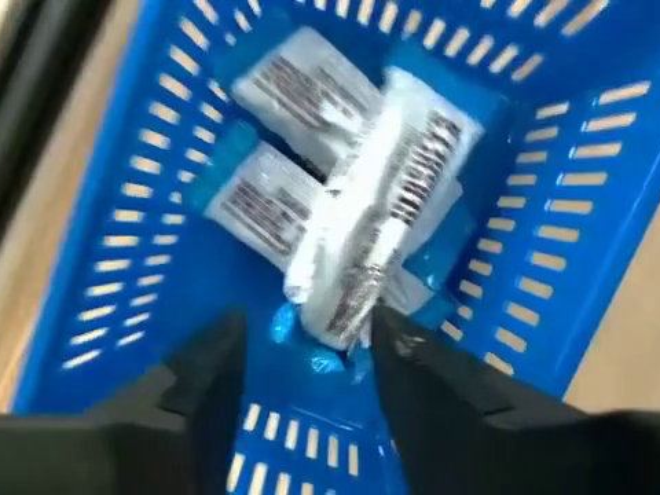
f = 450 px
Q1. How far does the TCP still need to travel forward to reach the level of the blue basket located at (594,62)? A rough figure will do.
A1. 0.02 meters

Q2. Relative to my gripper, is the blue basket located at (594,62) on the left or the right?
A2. right

